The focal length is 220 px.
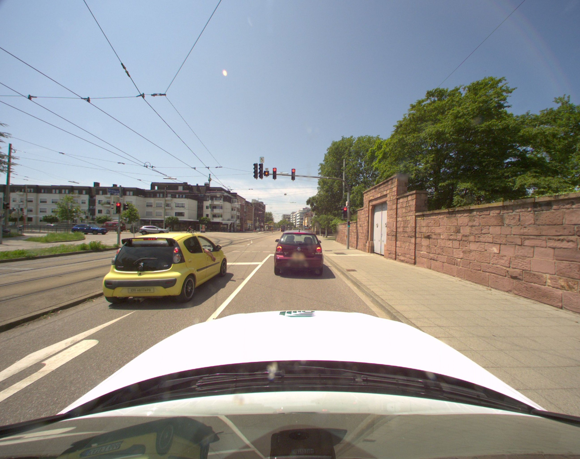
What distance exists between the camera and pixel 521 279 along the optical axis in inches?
174

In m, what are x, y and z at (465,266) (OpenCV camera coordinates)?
(4.64, 1.03, 5.89)

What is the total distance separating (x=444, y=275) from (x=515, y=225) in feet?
7.64

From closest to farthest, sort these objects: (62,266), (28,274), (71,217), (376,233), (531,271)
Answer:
(531,271) < (28,274) < (62,266) < (376,233) < (71,217)

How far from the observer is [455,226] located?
6244mm

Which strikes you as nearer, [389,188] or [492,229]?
[492,229]

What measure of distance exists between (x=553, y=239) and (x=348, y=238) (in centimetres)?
1513

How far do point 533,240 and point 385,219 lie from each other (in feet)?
24.8

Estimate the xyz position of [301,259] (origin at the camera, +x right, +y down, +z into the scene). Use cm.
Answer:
(23, 96, 679)

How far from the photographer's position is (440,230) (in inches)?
272

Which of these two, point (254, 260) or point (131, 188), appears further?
point (131, 188)

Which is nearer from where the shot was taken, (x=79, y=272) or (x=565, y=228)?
(x=565, y=228)

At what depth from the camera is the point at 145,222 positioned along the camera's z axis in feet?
223

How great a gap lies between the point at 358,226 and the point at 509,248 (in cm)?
1117

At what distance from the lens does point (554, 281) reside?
385cm

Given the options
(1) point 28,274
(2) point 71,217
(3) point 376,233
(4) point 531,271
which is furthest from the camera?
(2) point 71,217

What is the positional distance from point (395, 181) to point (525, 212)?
5944mm

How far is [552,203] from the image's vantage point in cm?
390

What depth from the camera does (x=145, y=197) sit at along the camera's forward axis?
66.9 m

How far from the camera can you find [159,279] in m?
4.28

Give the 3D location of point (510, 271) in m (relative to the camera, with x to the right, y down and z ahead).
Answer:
(4.59, 0.90, 4.59)

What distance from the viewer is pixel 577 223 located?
11.7ft

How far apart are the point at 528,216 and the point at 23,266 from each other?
1504 centimetres
